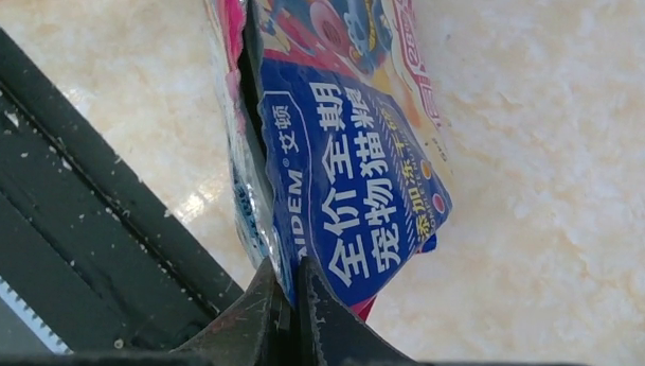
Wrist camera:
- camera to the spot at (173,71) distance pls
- Around 16.8 inches.
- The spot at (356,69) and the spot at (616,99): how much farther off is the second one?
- 8.8 inches behind.
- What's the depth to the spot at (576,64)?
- 17.6 inches or so.
